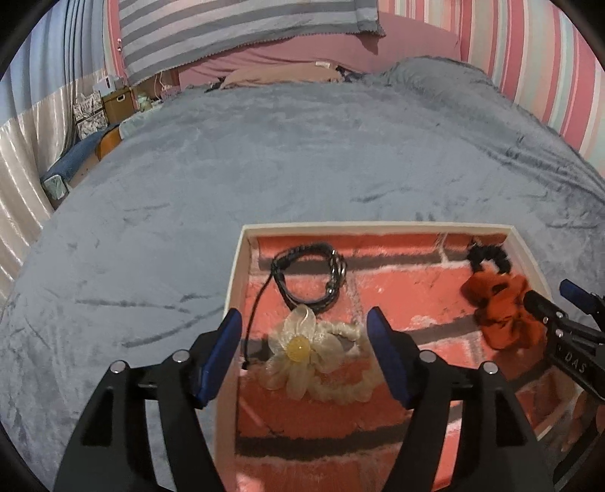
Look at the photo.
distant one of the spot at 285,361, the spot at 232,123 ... the spot at 232,123
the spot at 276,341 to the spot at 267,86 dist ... 43.2 inches
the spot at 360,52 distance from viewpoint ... 41.8 inches
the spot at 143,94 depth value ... 46.1 inches
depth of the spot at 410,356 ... 3.0 inches
